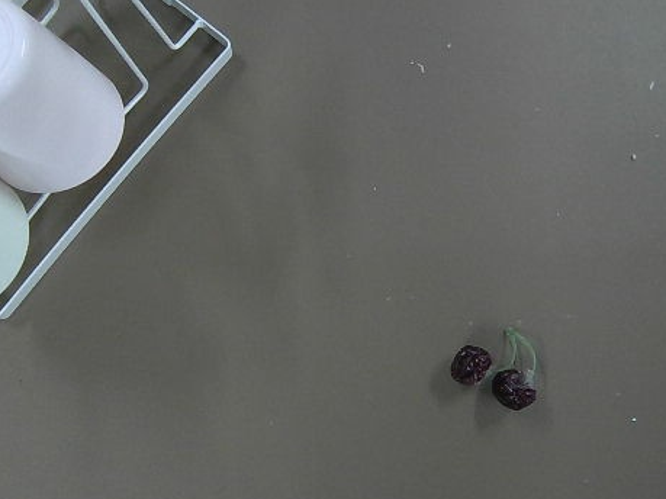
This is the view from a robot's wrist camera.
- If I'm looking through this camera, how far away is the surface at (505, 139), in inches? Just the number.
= 17.9
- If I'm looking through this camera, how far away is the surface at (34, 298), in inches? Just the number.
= 16.8
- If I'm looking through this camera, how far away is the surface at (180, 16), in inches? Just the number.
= 17.9
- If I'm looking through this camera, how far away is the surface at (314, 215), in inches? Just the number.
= 17.4
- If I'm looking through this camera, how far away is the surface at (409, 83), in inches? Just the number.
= 18.0
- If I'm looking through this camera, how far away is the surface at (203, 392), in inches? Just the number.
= 16.7
